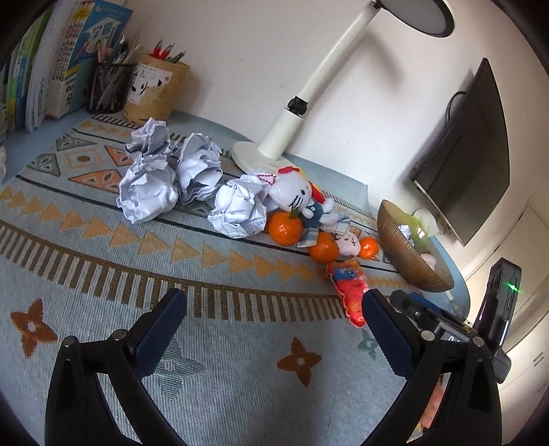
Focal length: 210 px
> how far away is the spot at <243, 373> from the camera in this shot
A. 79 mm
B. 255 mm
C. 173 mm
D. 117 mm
D. 117 mm
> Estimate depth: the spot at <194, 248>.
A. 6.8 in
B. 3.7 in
A. 6.8 in
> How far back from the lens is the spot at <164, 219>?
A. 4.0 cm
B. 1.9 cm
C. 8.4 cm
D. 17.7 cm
D. 17.7 cm
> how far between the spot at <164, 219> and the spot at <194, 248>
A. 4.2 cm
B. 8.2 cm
A. 4.2 cm
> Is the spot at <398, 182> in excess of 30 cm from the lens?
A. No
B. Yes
B. Yes
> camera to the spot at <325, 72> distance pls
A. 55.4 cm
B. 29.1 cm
B. 29.1 cm
